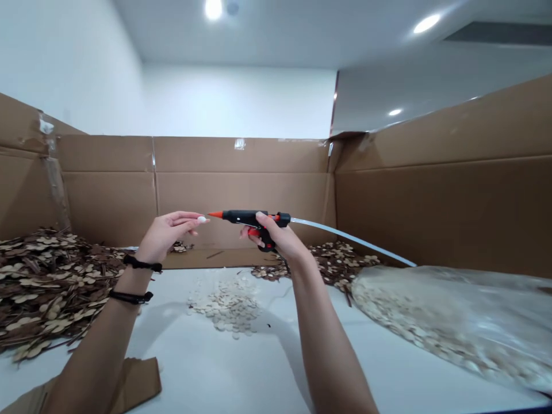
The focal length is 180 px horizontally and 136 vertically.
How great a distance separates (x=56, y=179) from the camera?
431mm

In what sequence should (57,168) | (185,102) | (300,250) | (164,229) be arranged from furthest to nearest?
1. (185,102)
2. (57,168)
3. (300,250)
4. (164,229)

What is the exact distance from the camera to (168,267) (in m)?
0.552

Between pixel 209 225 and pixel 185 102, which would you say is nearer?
pixel 209 225

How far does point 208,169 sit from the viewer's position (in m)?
0.677

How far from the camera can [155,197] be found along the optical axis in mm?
615

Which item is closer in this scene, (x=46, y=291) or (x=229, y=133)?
(x=46, y=291)

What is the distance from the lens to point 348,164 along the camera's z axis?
2.667 feet

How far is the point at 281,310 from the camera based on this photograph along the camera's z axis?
1.461 feet

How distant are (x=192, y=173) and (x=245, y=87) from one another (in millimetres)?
1520

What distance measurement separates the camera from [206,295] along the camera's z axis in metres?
0.436

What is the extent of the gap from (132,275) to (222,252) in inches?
21.52

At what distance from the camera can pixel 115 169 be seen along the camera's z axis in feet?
1.780

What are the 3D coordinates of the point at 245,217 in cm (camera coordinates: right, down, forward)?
(-4.6, 2.1, 27.4)

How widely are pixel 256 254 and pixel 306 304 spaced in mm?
461

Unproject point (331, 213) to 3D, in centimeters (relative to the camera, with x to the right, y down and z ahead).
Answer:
(23.0, 3.6, 94.7)

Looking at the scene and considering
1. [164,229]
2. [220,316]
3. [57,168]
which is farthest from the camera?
[57,168]

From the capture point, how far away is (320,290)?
0.972 feet

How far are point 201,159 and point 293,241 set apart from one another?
56.9 centimetres

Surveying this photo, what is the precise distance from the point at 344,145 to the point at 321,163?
0.120 metres

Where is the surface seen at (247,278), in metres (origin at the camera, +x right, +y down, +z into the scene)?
(-0.088, 0.293, 0.561)

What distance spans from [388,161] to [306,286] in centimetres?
58.0
